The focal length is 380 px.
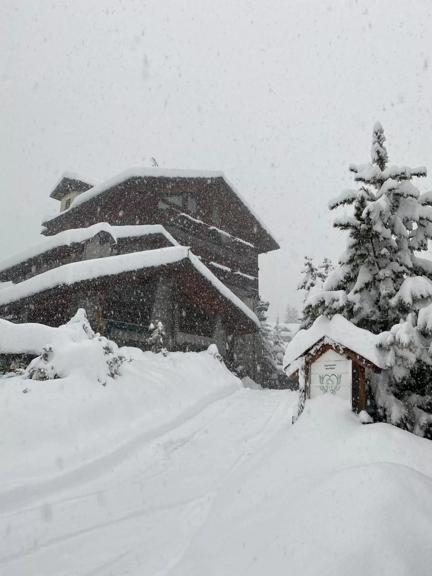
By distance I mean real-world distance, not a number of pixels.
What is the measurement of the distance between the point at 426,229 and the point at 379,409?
9.16 ft

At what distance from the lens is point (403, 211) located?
5.84 metres

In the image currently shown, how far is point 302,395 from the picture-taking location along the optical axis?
6086mm

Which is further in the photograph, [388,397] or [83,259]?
[83,259]

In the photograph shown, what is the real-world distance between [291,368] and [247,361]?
531 inches

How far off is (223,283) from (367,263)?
12686 mm

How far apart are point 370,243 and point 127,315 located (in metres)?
9.81

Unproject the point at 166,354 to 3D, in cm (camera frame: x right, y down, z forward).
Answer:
(-147, 196, 1120)

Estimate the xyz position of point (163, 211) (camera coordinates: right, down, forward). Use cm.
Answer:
(-242, -354, 1755)

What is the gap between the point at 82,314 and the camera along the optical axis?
327 inches

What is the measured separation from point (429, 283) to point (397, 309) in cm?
56

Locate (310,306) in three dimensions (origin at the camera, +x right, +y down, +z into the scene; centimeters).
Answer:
(152, 30, 612)

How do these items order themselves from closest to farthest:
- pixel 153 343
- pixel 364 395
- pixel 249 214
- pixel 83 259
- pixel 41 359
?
pixel 364 395, pixel 41 359, pixel 153 343, pixel 83 259, pixel 249 214

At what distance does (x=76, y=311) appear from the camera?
1178cm

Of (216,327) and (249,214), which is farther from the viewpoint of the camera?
(249,214)

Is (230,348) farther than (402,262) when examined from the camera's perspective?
Yes

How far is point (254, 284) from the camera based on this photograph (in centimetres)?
2353

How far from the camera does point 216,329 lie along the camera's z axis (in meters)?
17.5

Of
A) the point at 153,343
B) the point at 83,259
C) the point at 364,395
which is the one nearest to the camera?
the point at 364,395

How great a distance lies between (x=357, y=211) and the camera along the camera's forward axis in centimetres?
577

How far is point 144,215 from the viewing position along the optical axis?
715 inches

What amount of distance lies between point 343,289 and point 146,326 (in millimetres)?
9093

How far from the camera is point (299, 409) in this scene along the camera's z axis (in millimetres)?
6203
